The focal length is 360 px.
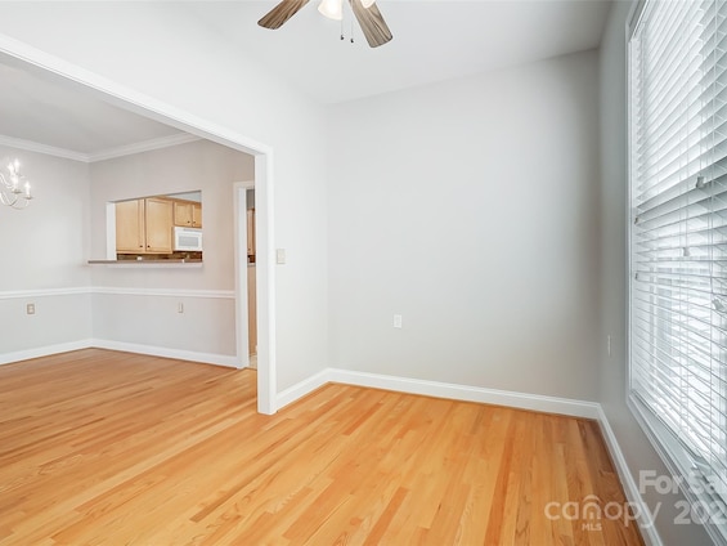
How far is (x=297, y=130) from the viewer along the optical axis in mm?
3062

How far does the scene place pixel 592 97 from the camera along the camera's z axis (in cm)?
252

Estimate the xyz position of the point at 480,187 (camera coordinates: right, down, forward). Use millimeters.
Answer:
(936, -683, 2849)

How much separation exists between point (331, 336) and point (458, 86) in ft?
8.13

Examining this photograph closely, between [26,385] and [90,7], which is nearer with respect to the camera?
[90,7]

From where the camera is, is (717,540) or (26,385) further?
(26,385)

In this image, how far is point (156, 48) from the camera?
1.93 metres

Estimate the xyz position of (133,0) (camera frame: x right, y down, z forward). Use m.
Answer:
(-1.18, -1.40, 1.81)

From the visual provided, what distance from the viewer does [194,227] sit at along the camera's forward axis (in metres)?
6.82

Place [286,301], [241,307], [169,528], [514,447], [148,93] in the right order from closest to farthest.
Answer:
[169,528], [148,93], [514,447], [286,301], [241,307]

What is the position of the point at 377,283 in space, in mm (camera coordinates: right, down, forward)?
(129, 102, 3261)

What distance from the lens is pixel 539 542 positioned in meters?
1.47

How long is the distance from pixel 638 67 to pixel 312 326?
9.10 feet

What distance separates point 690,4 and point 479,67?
71.2 inches

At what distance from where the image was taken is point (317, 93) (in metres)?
3.17

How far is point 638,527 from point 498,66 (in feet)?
9.67

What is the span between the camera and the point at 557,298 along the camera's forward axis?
8.70 ft

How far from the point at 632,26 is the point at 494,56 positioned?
43.8 inches

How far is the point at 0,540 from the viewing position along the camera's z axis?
1500 millimetres

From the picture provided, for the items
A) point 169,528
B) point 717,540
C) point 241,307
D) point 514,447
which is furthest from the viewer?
point 241,307

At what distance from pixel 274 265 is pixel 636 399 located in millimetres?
2352

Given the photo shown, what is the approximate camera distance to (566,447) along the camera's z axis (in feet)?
7.23

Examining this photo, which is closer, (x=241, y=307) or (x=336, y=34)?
(x=336, y=34)
